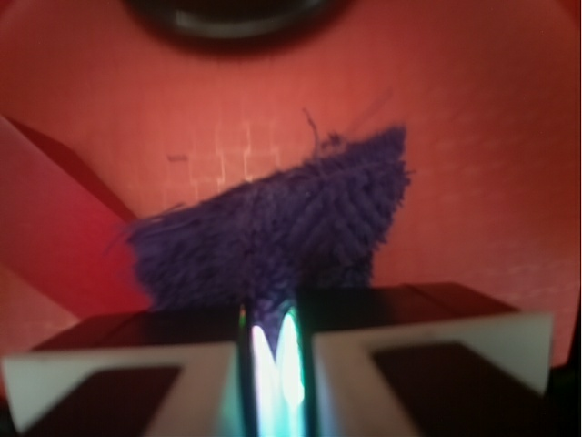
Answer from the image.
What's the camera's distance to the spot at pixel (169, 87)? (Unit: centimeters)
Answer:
Its depth is about 9.0 centimeters.
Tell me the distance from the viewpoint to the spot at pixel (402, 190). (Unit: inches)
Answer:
The spot at pixel (402, 190) sits about 3.5 inches away.
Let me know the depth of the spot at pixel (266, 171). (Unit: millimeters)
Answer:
89 millimeters from the camera.
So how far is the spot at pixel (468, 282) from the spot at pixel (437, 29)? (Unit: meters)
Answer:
It's about 0.081 meters.
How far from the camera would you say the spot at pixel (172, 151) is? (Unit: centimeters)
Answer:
It's roughly 8.9 centimeters from the lens.
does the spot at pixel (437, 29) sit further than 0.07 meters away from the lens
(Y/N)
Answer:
Y
